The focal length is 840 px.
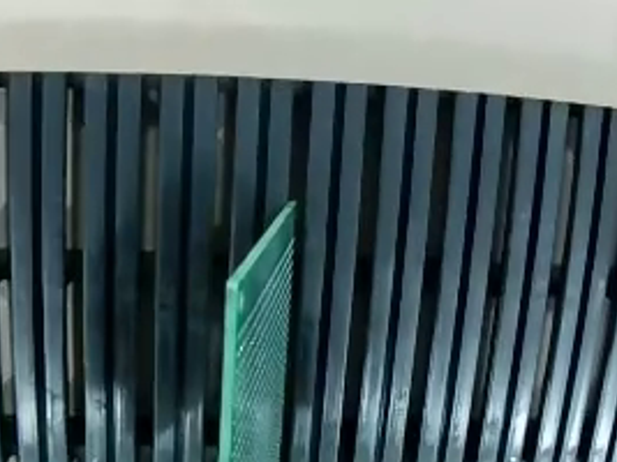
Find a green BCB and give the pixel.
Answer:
(248, 456)

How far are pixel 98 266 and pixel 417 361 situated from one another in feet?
0.249

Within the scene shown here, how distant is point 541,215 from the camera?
182 mm

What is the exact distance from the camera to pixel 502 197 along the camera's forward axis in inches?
7.22

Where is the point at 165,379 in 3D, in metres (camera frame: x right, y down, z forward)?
(-0.032, 0.033, 0.178)

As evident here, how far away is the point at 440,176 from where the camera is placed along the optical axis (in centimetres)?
18.1

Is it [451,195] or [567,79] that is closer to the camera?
[451,195]

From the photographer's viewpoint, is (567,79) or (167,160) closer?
(167,160)

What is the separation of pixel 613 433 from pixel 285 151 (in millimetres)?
111

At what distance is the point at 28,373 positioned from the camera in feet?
0.567

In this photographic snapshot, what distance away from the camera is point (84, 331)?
174 mm

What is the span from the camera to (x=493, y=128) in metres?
0.175

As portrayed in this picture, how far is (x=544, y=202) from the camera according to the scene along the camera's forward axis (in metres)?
0.181

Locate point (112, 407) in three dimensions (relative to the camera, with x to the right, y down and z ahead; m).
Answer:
(-0.044, 0.040, 0.179)

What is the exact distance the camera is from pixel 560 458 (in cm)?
19.7

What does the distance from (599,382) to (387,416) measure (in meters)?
0.056

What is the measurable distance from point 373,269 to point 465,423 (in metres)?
0.045

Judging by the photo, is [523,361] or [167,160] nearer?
[167,160]
